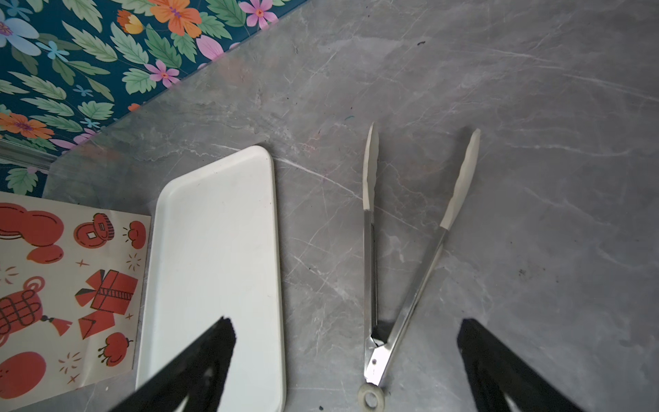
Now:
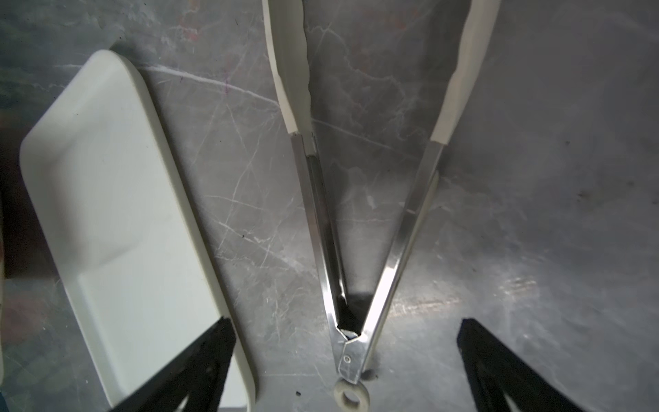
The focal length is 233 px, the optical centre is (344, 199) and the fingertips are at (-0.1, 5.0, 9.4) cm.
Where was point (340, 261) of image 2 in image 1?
[377, 294]
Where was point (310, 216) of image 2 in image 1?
[365, 258]
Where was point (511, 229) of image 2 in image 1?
[484, 287]
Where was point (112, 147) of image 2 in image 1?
[234, 195]
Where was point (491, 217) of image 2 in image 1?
[473, 278]
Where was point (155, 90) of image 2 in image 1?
[277, 170]
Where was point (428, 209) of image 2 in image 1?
[435, 267]
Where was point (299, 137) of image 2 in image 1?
[369, 212]
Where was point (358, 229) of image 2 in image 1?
[390, 274]
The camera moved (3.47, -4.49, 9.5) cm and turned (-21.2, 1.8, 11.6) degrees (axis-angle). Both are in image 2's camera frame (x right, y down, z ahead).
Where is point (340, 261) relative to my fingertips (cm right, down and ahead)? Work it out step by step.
Same point in image 1: (377, 294)
Lens distortion: small
With the camera's turn undone = (377, 294) rotated by (21.2, -1.8, -11.6) degrees = (376, 196)
Parallax in y = 196 - 261 = -65 px
Pixels from centre = 196 - 199 = -3 px
Depth = (focal length · move down - pixels from centre · move ahead) / parallax = (233 · (-4.49) - (-3) · 9.5) / (-65) = (-1046.17 - (-28.5)) / (-65) = -1017.67 / (-65) = 15.7 cm
Right of the camera ≈ -0.2 cm
Down from the camera ≈ 3.9 cm
Offset = (right, down, depth) - fingertips = (-0.2, 3.9, 15.7) - (-0.1, 5.0, 9.4) = (-0.1, -1.1, 6.3) cm
Between the fingers? no
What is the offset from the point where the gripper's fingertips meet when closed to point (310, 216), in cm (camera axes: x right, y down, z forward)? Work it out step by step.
Same point in image 1: (365, 258)
Lens distortion: small
With the camera's turn undone = (365, 258) rotated by (21.2, -1.8, -11.6) degrees = (360, 166)
Parallax in x = 360 - 310 = 50 px
Pixels from centre = 360 - 344 = 16 px
Depth = (focal length · move right - pixels from centre · move ahead) / parallax = (233 · 3.47 - 16 · 9.5) / 50 = (808.51 - 152) / 50 = 656.51 / 50 = 13.1 cm
Right of the camera = (x - centre x) · depth / focal length = (310 - 344) · 13.1 / 233 = -1.9 cm
Down from the camera = (y - centre y) · depth / focal length = (216 - 199) · 13.1 / 233 = 1.0 cm
Offset = (right, down, depth) - fingertips = (-1.9, 1.0, 13.1) - (-0.1, 5.0, 9.4) = (-1.8, -4.0, 3.7) cm
Between the fingers? no
